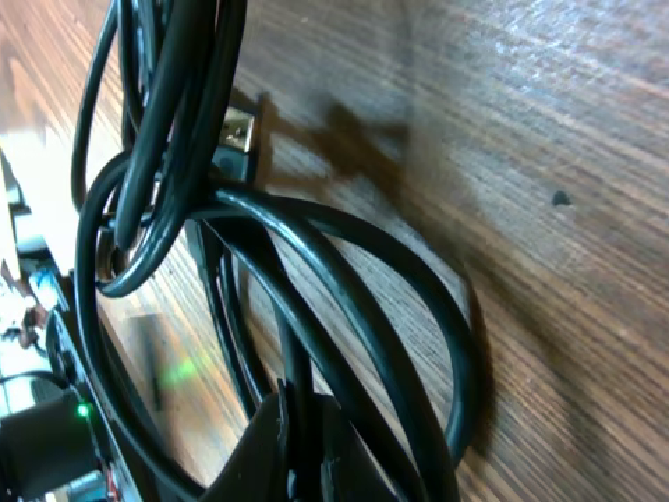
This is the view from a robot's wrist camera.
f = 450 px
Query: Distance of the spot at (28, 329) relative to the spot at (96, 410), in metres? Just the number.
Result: 2.335
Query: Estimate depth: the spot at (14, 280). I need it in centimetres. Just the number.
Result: 206.2
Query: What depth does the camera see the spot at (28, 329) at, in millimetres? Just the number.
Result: 2175
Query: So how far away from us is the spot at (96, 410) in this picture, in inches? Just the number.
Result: 12.3
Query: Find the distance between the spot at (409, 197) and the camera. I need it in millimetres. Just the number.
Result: 104
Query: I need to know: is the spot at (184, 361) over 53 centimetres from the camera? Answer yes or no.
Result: No.
